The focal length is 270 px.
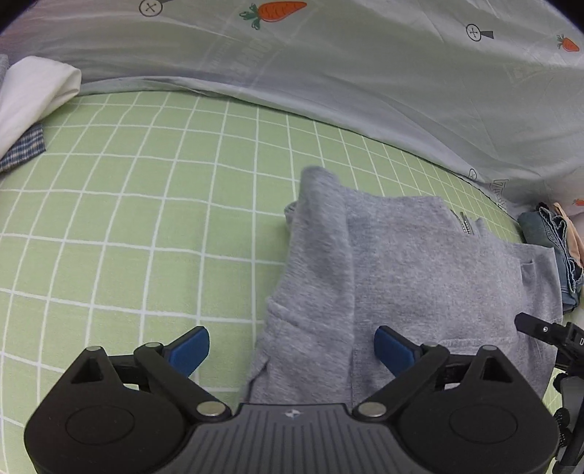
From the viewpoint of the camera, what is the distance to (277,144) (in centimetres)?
27.4

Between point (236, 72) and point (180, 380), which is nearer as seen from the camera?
point (180, 380)

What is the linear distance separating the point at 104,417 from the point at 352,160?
1.095 ft

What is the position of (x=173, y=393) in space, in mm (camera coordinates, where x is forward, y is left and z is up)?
(65, 33, -35)

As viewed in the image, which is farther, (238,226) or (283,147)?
(283,147)

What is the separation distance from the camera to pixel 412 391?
0.217ft

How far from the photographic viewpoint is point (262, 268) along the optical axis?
0.203 metres

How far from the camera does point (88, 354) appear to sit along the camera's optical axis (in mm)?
76

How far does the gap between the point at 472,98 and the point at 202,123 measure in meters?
0.412

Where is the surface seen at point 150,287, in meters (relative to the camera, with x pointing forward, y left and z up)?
(0.165, 0.094, -0.014)

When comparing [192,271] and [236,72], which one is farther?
[236,72]

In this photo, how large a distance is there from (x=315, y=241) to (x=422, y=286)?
2.91 inches

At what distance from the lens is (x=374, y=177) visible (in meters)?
0.312

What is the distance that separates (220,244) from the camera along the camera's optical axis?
0.198 meters

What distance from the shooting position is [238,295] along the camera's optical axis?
18.6 cm

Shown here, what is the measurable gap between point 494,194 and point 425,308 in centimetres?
52.5

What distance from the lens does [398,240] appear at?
6.54 inches
